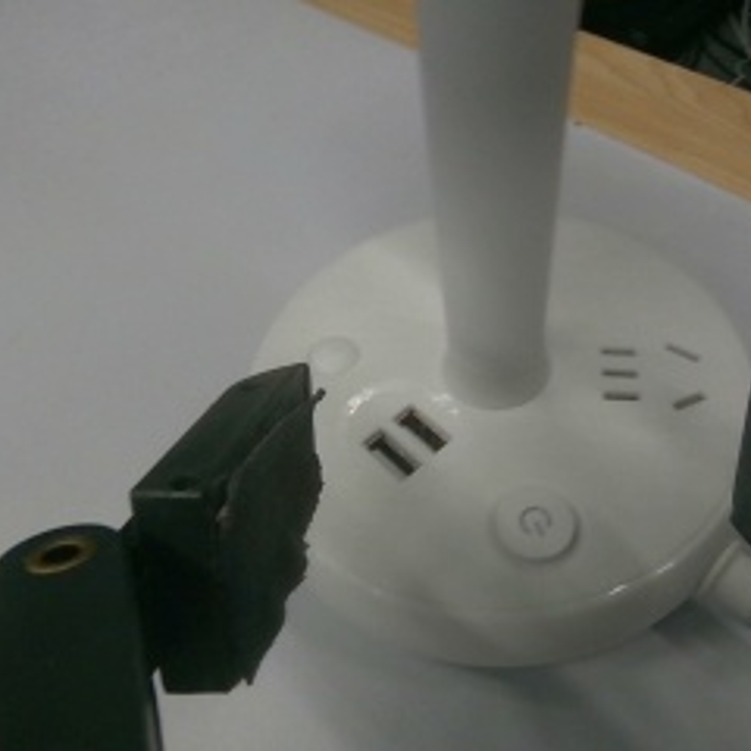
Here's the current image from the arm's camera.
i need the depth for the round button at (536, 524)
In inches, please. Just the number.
5.2
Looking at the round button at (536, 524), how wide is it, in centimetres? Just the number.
1.6
